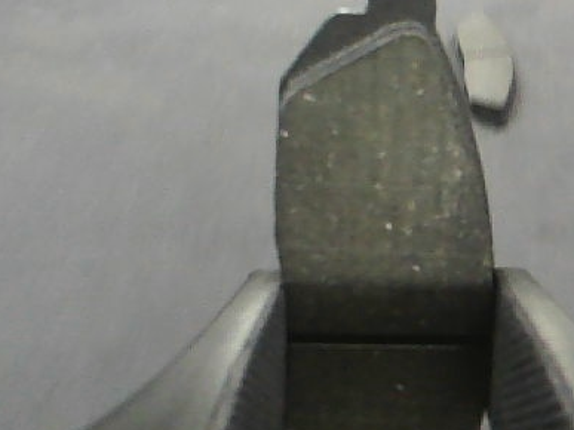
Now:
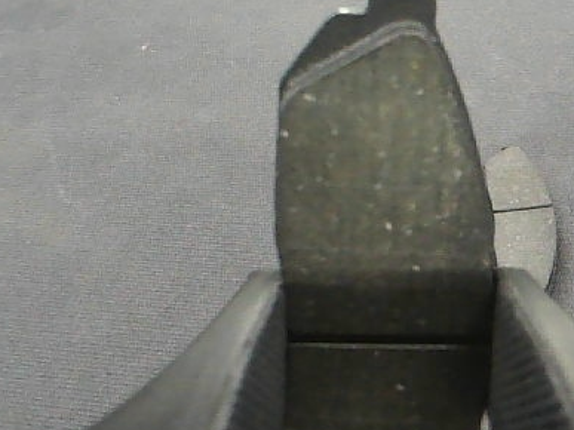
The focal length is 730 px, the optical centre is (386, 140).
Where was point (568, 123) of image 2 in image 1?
out of view
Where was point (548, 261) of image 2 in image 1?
[505, 85]
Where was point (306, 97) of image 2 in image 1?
moved
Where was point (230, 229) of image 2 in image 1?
[252, 84]
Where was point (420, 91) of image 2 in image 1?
moved
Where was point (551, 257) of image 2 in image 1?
[507, 82]
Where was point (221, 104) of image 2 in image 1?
[235, 0]
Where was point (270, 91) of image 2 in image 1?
out of view
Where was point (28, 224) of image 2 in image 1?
[84, 90]
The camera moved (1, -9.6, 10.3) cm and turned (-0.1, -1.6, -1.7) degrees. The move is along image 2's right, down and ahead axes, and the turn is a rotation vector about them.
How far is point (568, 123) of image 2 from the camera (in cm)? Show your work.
Same point in image 1: out of view, so can't triangulate
Depth ~ 46.0 cm
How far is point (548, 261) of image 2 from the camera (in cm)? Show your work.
Same point in image 1: (505, 85)
Lens distortion: small
Without the rotation = (505, 85) rotated by (0.1, 1.6, 1.7) degrees = (528, 87)
Disparity in y = 87 - 261 = -174 px
Pixels from centre = 87 - 140 = -53 px
Depth = (focal length * move down - pixels from centre * move ahead) / disparity = (730 * (-9.6) - (-53) * 10.3) / (-174) = (-7008 - (-545.9)) / (-174) = -6462.1 / (-174) = 37.1 cm
